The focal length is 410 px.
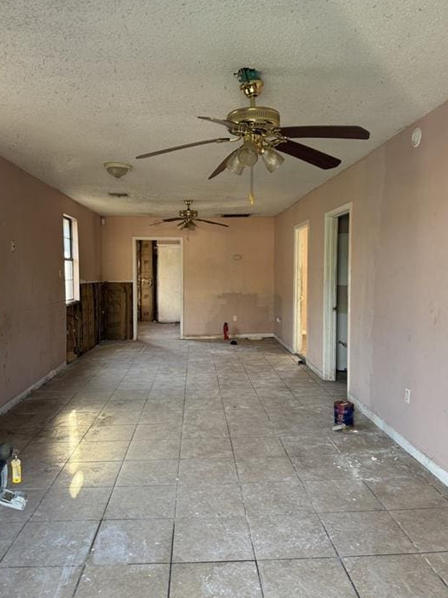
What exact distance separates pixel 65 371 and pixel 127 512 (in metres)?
3.59

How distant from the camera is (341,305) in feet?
16.8

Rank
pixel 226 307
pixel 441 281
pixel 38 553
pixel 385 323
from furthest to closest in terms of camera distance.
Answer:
pixel 226 307 > pixel 385 323 > pixel 441 281 > pixel 38 553

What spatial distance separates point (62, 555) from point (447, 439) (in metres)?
2.26

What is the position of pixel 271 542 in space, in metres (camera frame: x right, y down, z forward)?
(0.23, 1.19, 2.02)

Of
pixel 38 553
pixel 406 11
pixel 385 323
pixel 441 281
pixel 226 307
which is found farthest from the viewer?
pixel 226 307

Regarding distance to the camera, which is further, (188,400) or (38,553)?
(188,400)

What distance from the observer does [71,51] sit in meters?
1.96

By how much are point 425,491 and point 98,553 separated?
1888mm

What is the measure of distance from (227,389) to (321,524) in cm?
253

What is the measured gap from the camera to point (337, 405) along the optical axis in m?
3.55

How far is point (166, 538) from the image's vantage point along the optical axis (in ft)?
6.77

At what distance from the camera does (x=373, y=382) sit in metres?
3.66

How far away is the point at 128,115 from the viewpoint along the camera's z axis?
276 centimetres

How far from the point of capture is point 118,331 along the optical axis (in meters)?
7.96

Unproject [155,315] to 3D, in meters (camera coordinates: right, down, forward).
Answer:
(-1.85, 0.45, 11.04)

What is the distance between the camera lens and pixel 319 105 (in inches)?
103

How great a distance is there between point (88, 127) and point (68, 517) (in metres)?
2.57

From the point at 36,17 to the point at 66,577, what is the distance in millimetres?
2393

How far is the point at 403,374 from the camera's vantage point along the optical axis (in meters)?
3.10

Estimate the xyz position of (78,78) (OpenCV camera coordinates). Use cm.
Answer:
(-80, -122, 224)

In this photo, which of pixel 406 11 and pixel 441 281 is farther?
pixel 441 281

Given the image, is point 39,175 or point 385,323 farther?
point 39,175
